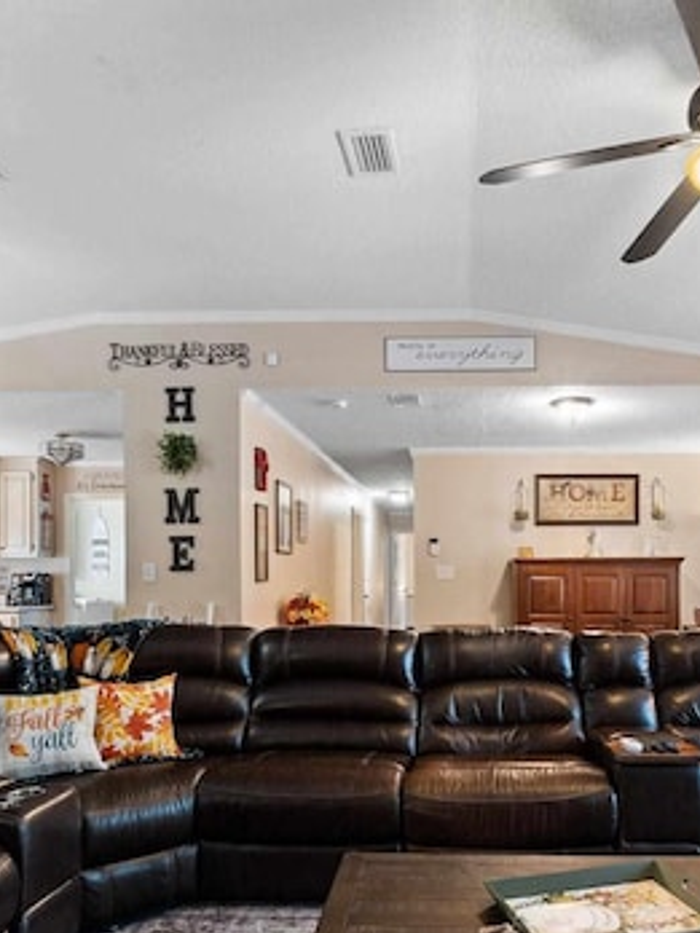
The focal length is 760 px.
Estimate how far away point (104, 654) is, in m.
3.287
